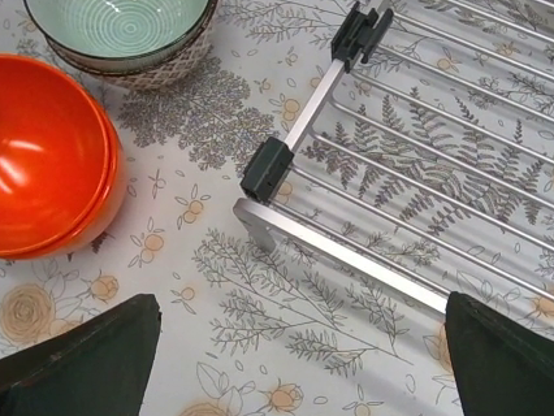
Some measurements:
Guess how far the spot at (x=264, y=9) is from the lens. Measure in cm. 38.5 centimeters
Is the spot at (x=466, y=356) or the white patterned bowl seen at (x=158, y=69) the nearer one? the spot at (x=466, y=356)
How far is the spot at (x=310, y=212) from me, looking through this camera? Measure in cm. 33.5 centimeters
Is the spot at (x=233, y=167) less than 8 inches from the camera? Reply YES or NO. NO
